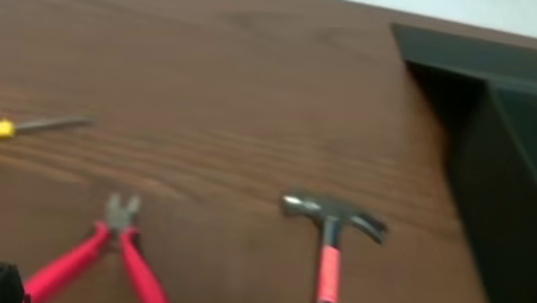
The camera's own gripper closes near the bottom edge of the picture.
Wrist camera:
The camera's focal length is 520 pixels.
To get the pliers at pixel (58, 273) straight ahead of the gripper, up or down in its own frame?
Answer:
down
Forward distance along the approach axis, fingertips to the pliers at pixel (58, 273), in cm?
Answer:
12.5cm
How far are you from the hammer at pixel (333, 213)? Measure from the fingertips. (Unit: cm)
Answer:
23.4cm
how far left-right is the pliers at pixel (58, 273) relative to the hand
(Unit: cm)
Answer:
11.0cm to the left
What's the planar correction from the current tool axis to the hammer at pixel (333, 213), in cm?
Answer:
3.3cm to the right, then 12.7cm down
